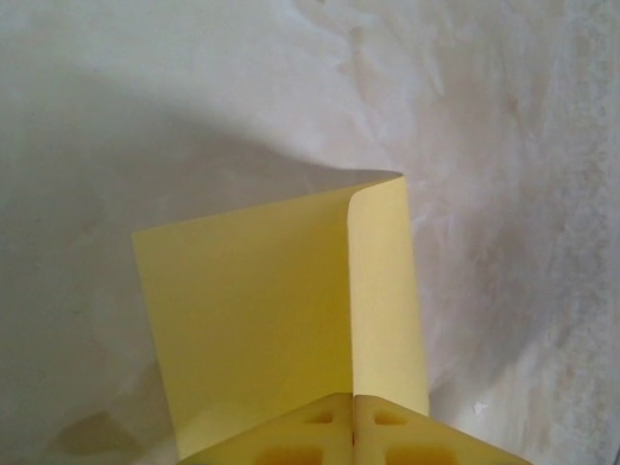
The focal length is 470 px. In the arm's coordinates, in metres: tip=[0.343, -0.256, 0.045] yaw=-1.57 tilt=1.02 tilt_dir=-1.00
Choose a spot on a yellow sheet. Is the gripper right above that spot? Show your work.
Yellow sheet: at (282, 305)
Going straight down, the gripper lands at: (259, 394)
Error right in the picture ≈ 0.006 m
Error up in the picture ≈ 0.021 m
Picture right, in the arm's axes = (cos(yaw), sin(yaw)) = (cos(-1.57), sin(-1.57)) = (0.001, -1.000)
Picture up, in the arm's axes = (-sin(yaw), cos(yaw)) = (1.000, 0.001)
Move = error right · picture right + error up · picture up = 0.006 · (0.001, -1.000) + 0.021 · (1.000, 0.001) = (0.021, -0.006) m
Goal = tip + move = (0.343, -0.256) + (0.021, -0.006) = (0.364, -0.262) m
Distance to move = √(0.021² + (-0.006)²) = 0.022 m
Lined up (within 0.02 m)? 0.022 ≥ 0.02, so no
